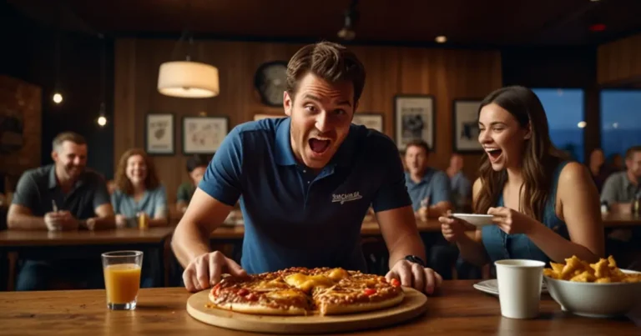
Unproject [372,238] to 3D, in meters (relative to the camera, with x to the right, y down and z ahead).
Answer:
(0.41, 0.55, 4.35)

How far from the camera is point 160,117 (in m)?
7.27

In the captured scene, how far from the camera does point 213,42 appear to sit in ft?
24.1

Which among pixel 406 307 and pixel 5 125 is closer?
pixel 406 307

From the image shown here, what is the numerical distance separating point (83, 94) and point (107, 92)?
290 millimetres

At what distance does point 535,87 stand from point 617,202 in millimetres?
3238

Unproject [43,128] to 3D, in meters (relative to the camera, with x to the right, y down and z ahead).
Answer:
(-3.44, -0.49, 6.97)

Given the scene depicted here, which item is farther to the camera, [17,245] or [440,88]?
[440,88]

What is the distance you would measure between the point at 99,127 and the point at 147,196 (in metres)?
2.98

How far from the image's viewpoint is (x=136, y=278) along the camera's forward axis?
144 cm

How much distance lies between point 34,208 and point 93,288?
0.88m

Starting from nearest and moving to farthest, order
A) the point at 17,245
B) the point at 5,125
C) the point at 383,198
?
the point at 383,198 → the point at 17,245 → the point at 5,125

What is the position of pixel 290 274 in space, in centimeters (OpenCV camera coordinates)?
(-8, 30, 156)

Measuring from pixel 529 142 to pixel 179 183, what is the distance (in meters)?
5.85

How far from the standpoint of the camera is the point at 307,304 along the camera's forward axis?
1298 mm

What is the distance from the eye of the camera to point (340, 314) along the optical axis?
4.07 feet

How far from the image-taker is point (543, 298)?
1505 mm

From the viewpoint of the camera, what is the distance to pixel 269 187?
1.92 m

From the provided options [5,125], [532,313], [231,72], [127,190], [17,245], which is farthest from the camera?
[231,72]

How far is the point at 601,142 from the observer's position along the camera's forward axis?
845cm

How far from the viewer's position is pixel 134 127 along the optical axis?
7258mm

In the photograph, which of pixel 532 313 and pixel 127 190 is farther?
pixel 127 190

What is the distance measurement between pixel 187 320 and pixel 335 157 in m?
0.84
